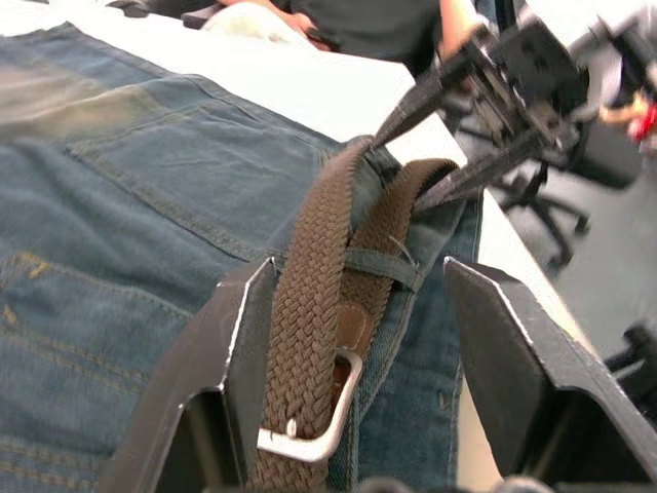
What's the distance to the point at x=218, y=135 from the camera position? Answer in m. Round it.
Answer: about 0.32 m
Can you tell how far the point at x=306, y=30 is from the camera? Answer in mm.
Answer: about 890 mm
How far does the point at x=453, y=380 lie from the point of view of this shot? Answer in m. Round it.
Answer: about 0.18 m
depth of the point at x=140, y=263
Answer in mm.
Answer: about 198 mm
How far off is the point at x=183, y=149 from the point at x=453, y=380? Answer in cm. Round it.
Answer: about 24 cm
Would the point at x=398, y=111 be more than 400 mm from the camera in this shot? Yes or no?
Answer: no
